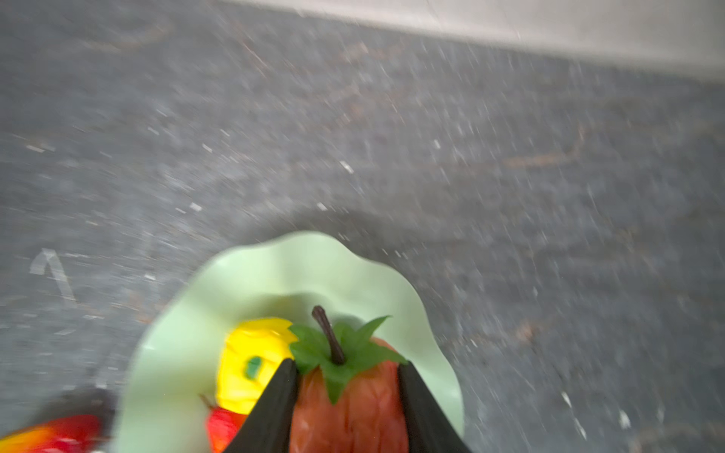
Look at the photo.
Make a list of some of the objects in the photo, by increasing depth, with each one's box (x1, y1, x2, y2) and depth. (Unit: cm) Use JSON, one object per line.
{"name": "light green bowl", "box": [114, 232, 464, 453], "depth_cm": 18.3}
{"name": "yellow bell pepper", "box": [216, 318, 298, 415], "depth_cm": 18.3}
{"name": "red chili pepper", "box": [206, 407, 247, 453], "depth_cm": 19.2}

